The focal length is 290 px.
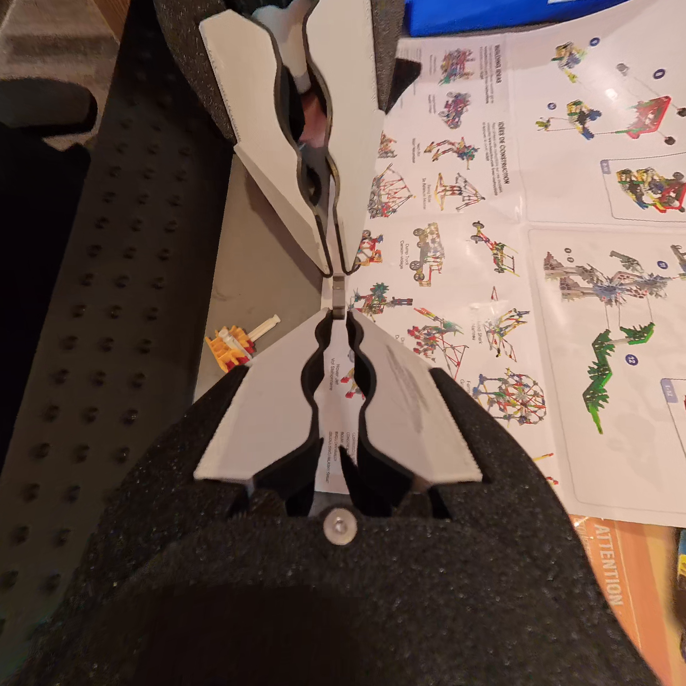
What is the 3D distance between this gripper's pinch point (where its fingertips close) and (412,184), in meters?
0.138

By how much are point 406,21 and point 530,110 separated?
148 millimetres

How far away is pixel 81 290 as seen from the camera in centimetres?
19.2

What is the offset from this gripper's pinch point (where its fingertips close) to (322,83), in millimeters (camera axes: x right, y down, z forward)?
(-9, -87, -39)

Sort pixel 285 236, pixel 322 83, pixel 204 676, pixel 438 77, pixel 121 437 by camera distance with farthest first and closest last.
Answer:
pixel 438 77
pixel 285 236
pixel 121 437
pixel 322 83
pixel 204 676

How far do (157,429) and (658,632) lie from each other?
11.24 inches

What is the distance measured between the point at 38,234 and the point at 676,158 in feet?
1.580

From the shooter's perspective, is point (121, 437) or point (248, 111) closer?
point (248, 111)

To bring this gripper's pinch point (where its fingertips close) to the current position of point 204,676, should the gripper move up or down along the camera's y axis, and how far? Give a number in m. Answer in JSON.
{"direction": "down", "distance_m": 0.057}

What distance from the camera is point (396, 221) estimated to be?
21.5cm

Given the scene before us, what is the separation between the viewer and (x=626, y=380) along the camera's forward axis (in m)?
0.169

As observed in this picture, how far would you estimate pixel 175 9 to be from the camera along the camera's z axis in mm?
106

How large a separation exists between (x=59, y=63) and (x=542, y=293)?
221.2 cm

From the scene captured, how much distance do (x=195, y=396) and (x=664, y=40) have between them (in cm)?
42.6

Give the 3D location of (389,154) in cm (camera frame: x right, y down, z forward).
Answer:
(3.8, -15.0, 23.0)

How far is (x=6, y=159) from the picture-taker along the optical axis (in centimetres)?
21.1

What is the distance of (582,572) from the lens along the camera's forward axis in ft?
0.162

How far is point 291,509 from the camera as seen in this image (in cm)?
17.1

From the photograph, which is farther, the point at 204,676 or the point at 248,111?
the point at 248,111

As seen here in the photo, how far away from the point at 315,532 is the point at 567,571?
44 mm

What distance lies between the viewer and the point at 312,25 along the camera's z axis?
0.107 meters

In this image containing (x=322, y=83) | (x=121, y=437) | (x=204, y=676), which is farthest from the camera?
(x=121, y=437)

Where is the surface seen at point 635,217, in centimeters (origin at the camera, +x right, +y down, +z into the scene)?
(21.3, -9.1, 21.0)

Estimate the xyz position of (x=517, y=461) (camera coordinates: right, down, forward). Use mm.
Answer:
(41, 28, 68)

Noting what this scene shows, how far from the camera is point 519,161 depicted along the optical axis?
225mm

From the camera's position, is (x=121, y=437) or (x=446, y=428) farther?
(x=121, y=437)

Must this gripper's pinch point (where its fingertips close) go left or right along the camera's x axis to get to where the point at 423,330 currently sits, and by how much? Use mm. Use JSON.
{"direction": "right", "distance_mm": 54}
